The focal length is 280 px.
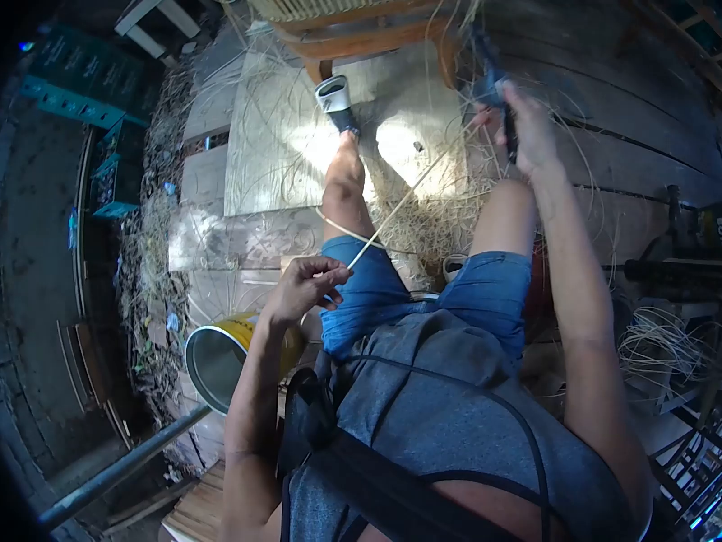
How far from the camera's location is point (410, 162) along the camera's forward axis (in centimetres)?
86.8

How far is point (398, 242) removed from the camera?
2.883 feet

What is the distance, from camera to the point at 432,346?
1.166 feet

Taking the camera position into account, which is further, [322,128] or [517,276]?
[322,128]

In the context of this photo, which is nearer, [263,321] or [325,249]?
[263,321]

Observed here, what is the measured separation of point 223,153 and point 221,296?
0.601m

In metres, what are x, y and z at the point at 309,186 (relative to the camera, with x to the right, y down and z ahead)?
(-0.186, -0.301, 0.948)

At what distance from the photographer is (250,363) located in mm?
341

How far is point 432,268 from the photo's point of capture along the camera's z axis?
87.9 cm

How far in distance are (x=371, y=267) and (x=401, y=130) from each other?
0.594 m

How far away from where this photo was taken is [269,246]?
99.4 cm

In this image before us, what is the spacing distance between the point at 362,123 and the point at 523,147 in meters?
0.741

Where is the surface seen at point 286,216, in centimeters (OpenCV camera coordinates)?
(-27.4, -19.5, 97.2)

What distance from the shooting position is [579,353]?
244 millimetres

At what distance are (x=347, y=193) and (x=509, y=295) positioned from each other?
37.3cm

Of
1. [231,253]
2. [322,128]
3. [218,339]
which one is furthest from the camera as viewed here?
[231,253]

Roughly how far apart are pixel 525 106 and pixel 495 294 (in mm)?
327

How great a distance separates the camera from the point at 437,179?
0.849 m

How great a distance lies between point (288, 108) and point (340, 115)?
308mm

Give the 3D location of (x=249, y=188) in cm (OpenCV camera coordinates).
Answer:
(-44.2, -31.9, 99.2)

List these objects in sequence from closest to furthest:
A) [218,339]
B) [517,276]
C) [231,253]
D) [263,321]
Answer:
[263,321] < [517,276] < [218,339] < [231,253]

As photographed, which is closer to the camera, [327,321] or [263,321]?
[263,321]

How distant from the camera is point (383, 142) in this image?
2.899 ft
